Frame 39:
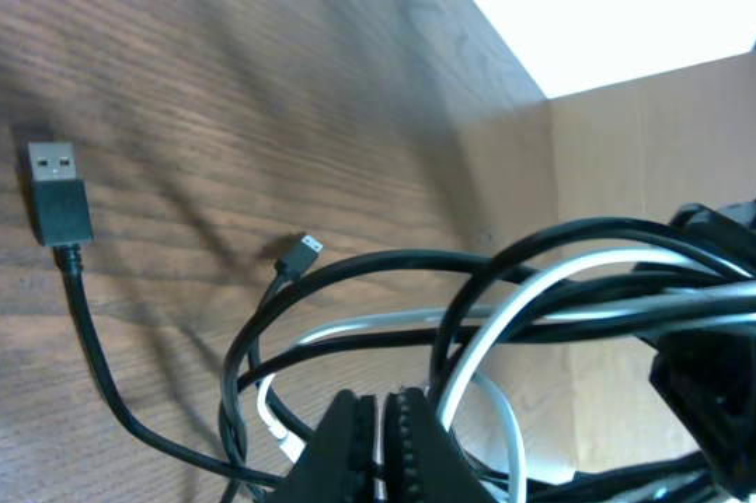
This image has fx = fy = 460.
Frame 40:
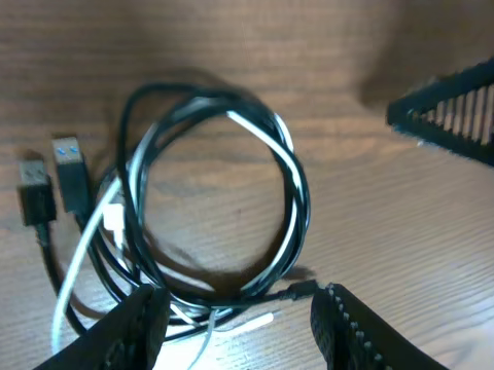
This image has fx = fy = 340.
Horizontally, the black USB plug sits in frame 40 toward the left.
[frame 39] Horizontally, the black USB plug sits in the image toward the left.
